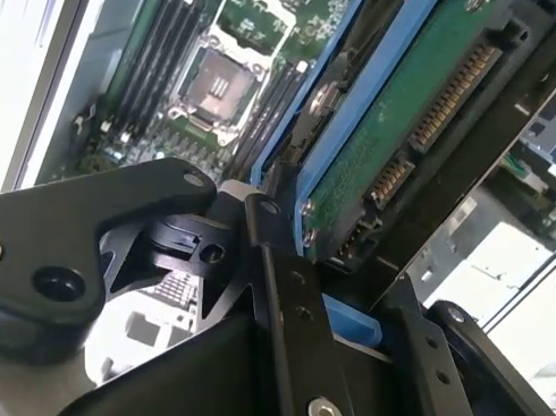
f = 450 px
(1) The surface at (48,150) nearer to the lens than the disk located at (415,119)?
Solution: No
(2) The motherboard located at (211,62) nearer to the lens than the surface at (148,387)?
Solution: No
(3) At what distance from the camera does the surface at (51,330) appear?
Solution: About 6.3 centimeters
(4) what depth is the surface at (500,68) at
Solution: About 8.8 centimeters
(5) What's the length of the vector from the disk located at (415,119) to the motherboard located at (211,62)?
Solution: About 38.0 centimeters
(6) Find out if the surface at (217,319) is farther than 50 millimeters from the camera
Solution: Yes
